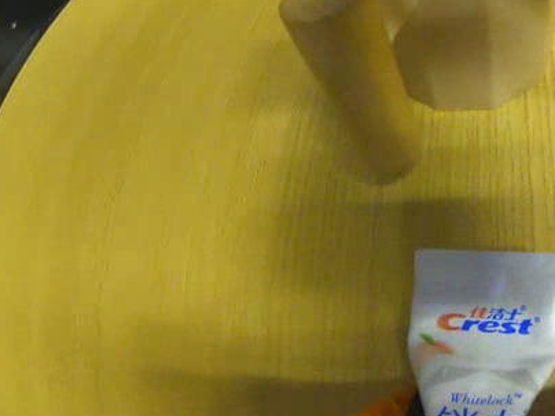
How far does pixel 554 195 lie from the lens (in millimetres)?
136

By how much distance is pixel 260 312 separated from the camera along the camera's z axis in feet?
0.59

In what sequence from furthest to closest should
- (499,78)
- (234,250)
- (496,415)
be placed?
(234,250), (499,78), (496,415)

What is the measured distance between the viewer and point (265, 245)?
0.19 metres

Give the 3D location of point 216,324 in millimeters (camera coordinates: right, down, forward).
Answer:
(-30, 55, 188)

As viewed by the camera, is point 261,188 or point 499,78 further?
point 261,188

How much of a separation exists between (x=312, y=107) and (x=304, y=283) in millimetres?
88

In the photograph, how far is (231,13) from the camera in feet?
0.84

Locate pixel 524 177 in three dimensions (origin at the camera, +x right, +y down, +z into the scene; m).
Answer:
(0.090, -0.013, 0.143)

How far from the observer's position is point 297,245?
0.18 meters

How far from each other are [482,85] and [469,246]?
70mm

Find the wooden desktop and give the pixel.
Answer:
(182, 260)

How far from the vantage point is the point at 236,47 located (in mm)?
238

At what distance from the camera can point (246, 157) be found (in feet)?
0.67

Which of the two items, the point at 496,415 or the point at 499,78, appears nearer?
the point at 496,415

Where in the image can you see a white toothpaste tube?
(481, 356)

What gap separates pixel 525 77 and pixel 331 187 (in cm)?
9.2

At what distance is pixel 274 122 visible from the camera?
204mm

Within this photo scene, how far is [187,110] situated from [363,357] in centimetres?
16.7
